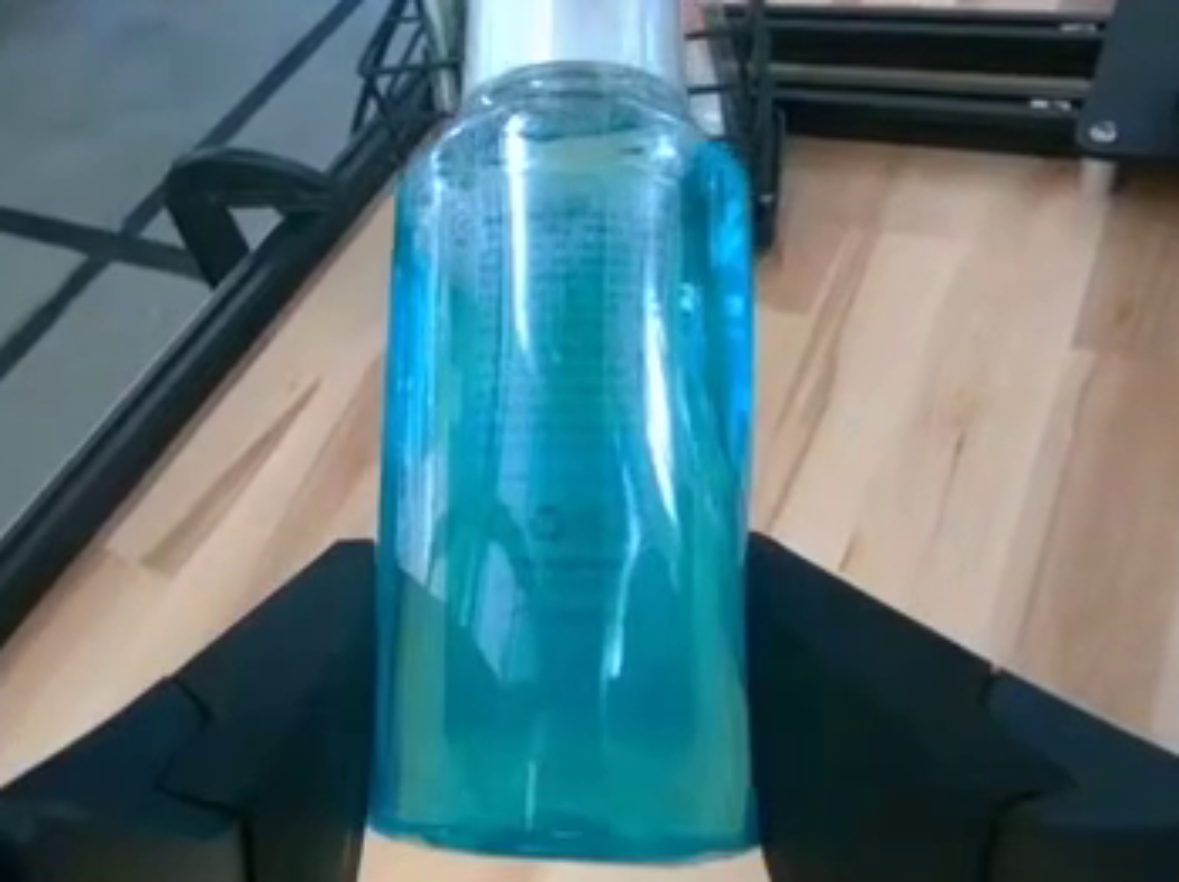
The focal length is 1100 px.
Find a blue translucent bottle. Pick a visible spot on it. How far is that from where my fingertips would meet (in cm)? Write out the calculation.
Where the fingertips would meet: at (556, 571), depth ≈ 11.0 cm
Blue translucent bottle: at (570, 348), depth ≈ 9.5 cm
Forward = object depth − fingertip depth = 9.5 − 11.0 = -1.5 cm
Right of the fingertips ≈ 0.0 cm
Down from the fingertips ≈ -2.2 cm
Straight-line distance = √(forward² + right² + down²) = √((-1.5)² + 0.0² + (-2.2)²) = 2.7 cm
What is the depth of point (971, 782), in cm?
6.1
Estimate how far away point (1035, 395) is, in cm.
36.1
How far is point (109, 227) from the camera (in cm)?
221.1
